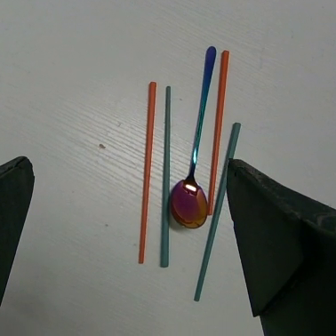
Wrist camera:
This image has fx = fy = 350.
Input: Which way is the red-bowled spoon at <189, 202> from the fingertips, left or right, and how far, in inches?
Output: 2.1 in to the right
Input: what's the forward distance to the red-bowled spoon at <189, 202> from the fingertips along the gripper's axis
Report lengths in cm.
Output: 7.6 cm
